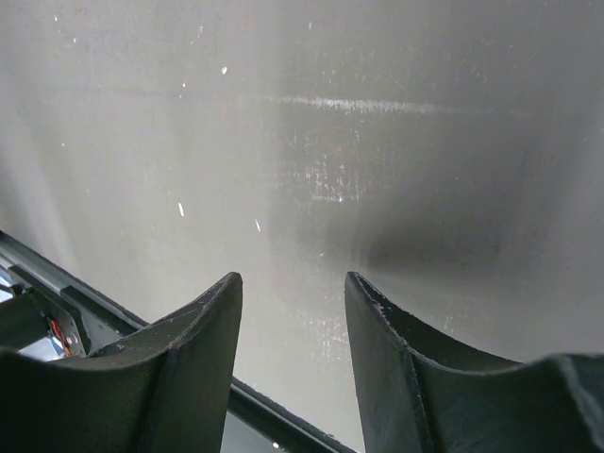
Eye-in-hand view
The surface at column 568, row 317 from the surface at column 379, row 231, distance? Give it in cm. 6.6
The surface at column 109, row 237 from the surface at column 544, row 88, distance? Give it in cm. 29.9
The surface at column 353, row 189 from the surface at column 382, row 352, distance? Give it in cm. 7.2
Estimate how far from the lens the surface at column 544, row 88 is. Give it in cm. 9.7
